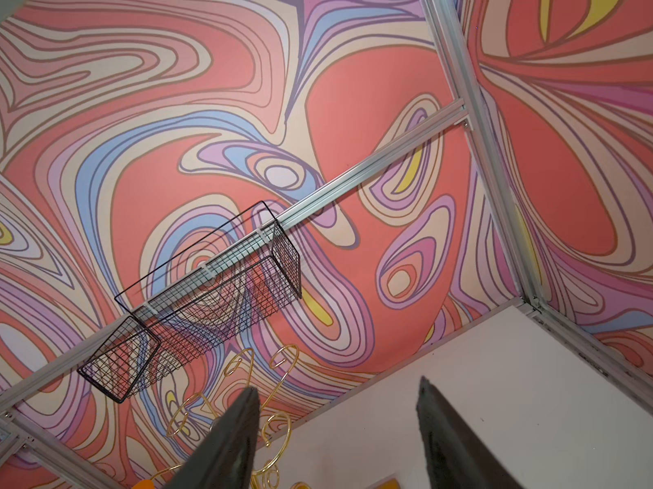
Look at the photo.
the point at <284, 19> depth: 47.7 cm
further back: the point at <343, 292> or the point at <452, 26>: the point at <343, 292>
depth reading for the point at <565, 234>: 45.7 cm
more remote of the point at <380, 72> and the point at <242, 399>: the point at <380, 72>
